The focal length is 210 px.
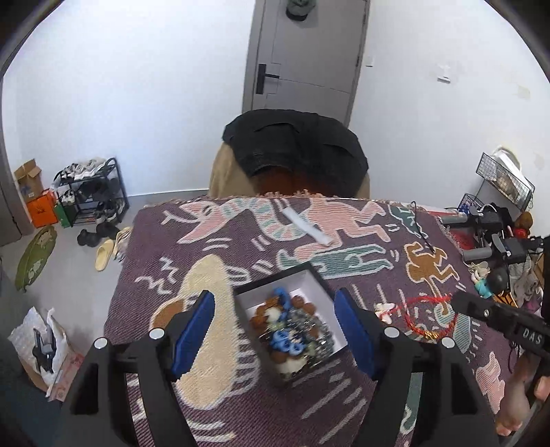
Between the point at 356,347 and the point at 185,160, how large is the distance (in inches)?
68.02

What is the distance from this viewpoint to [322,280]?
0.253 metres

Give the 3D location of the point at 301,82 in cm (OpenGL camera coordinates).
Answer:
(19.8, 114.1, -126.6)

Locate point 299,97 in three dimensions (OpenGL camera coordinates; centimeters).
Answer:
(18.9, 104.4, -135.2)

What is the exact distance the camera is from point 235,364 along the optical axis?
0.686ft

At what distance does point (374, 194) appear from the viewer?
1.385 m

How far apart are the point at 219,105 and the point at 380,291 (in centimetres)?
152.3

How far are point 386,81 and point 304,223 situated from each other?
4.567 feet

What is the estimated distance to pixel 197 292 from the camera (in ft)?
0.903

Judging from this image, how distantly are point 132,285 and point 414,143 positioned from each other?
1.381 metres

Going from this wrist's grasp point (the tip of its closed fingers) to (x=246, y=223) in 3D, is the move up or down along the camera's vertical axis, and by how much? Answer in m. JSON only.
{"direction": "up", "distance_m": 0.058}

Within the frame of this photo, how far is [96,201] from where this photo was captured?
122.4 centimetres

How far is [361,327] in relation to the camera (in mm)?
79

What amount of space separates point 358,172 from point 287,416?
66.4 centimetres

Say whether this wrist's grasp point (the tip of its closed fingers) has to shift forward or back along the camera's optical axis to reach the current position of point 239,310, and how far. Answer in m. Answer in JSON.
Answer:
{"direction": "forward", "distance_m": 0.084}

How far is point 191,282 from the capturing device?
286 mm

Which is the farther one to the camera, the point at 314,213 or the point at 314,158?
the point at 314,158

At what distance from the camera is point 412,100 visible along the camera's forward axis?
864 millimetres

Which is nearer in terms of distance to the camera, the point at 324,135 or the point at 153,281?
the point at 153,281

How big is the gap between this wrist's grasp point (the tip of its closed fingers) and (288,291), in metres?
0.158

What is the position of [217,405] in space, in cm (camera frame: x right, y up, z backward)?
(-6.2, -18.3, -16.7)

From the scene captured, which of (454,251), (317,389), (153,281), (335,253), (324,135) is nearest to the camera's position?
(317,389)

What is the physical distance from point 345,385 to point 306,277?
6.05 inches

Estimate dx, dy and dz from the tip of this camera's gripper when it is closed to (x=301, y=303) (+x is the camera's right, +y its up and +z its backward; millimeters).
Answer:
(34, -53, -132)

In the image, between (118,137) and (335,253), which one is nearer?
(335,253)

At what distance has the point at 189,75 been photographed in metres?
1.058

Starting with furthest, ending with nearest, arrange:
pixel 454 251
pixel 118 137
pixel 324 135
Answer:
pixel 118 137 → pixel 324 135 → pixel 454 251
